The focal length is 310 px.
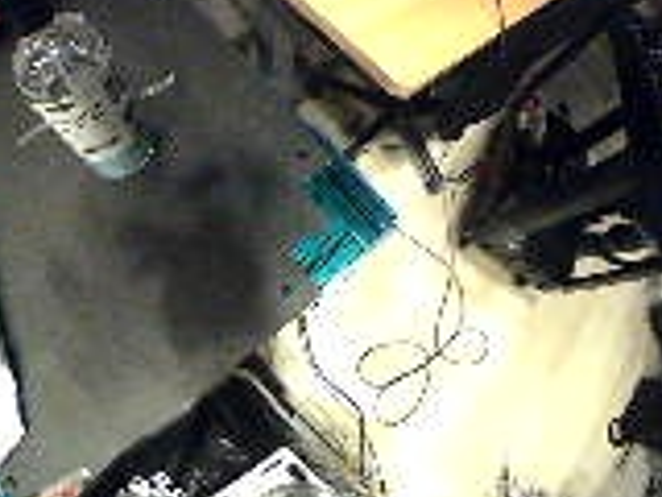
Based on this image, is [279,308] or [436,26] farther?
[436,26]

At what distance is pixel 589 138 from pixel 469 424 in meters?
1.316

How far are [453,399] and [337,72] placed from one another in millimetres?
1429

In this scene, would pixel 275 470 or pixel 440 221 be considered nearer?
pixel 275 470

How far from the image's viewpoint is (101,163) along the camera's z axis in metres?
0.218

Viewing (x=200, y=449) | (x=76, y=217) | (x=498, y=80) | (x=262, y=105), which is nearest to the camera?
(x=76, y=217)

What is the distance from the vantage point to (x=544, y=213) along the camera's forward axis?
717mm

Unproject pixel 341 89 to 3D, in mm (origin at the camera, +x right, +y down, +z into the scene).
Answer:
(46, -634, 1134)

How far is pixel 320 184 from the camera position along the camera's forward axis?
306mm

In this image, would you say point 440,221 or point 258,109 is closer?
point 258,109

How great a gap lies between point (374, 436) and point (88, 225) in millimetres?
1111

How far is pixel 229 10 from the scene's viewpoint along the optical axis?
0.887 meters

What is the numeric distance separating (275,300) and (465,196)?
121.7cm

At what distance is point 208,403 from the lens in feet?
2.240

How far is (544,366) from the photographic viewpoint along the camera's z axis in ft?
3.975

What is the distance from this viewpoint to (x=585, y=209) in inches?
23.47

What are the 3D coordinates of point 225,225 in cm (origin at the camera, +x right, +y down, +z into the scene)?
(-9.5, -1.9, 27.0)

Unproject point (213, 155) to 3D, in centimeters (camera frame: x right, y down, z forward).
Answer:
(-11.5, -8.8, 27.9)

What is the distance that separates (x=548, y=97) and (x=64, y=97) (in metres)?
2.117

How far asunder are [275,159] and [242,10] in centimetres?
105.7

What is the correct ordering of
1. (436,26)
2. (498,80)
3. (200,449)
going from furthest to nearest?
(498,80), (200,449), (436,26)

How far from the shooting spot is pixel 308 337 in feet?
3.431

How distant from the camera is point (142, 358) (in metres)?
0.235
